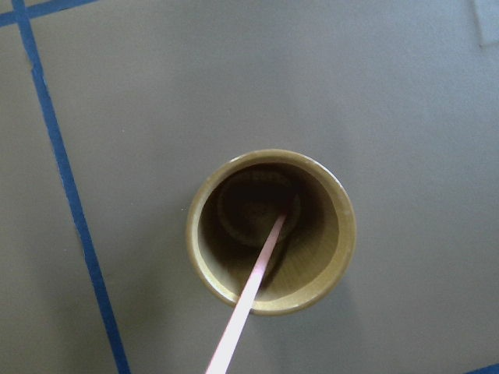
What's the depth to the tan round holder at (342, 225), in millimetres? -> about 183 millimetres
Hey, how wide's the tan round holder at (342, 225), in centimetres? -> about 8.4 centimetres
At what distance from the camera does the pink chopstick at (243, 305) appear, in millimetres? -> about 176 millimetres
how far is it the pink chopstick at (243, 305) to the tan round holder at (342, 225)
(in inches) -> about 2.5 inches
